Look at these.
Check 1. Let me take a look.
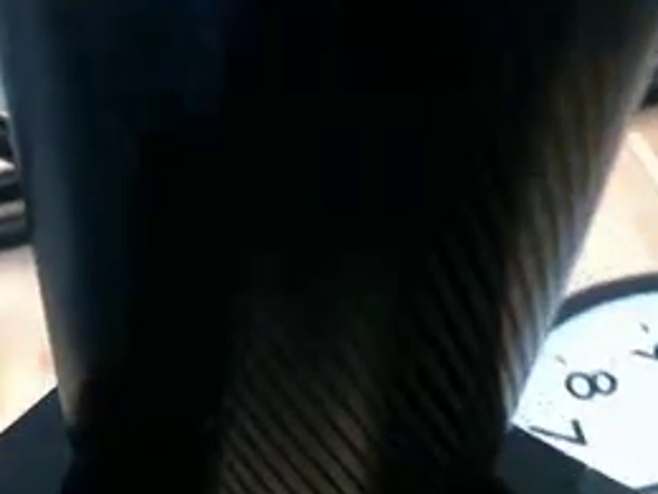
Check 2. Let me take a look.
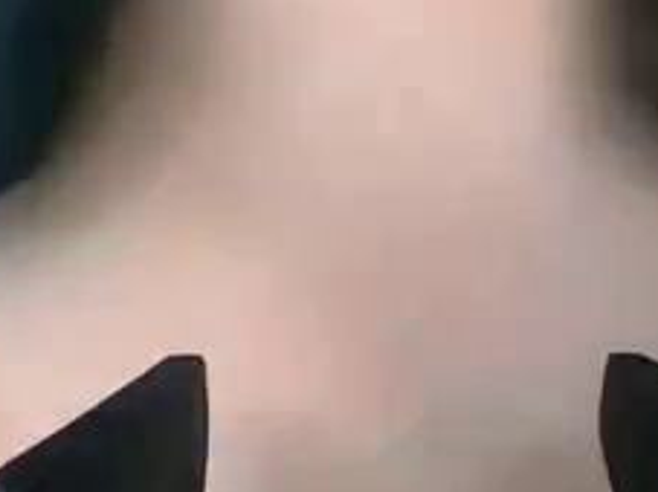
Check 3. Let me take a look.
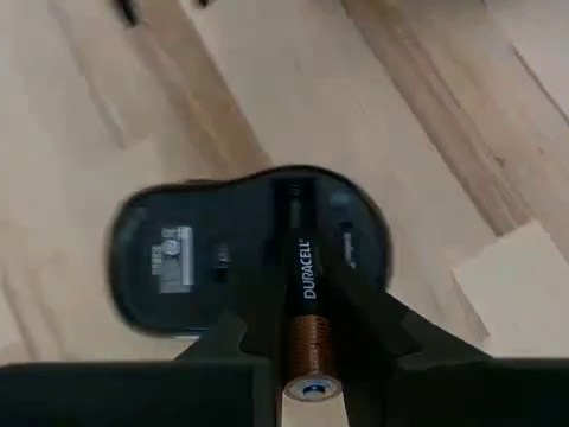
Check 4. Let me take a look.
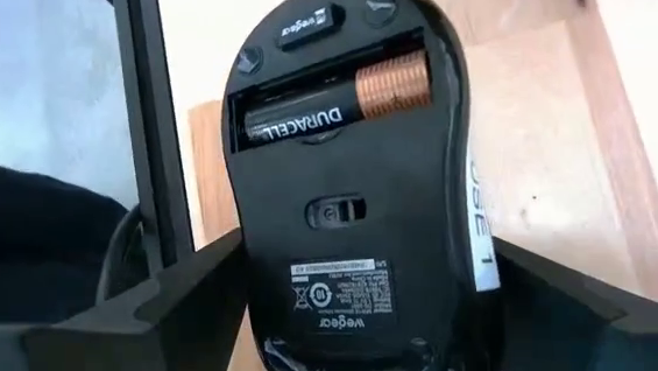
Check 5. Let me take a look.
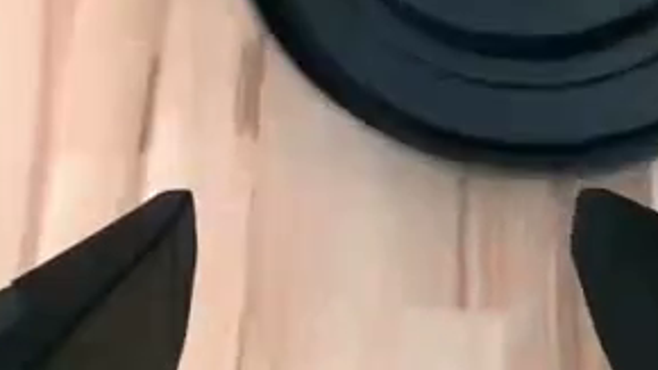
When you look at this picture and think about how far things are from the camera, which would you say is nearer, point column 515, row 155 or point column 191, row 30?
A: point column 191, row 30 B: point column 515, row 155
B
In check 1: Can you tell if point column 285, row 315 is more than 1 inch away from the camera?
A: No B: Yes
B
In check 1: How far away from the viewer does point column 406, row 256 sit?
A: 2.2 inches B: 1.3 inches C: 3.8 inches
A
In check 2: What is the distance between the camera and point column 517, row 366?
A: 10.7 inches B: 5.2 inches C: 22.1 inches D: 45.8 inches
B
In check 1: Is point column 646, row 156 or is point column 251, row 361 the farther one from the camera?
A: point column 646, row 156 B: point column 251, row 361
A
